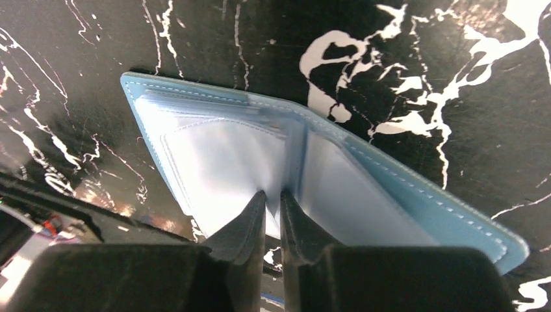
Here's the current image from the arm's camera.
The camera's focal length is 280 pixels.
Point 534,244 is 0.0 centimeters above the table.
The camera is 8.6 centimeters above the table.
